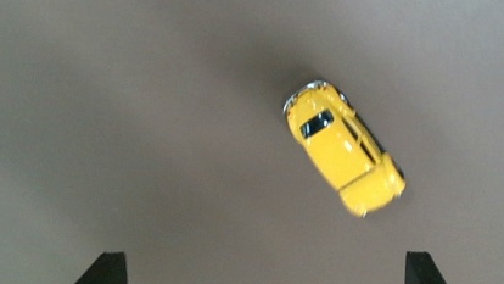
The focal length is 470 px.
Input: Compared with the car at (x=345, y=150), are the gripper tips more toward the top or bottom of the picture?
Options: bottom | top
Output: bottom
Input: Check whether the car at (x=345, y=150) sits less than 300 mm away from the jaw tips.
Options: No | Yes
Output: Yes
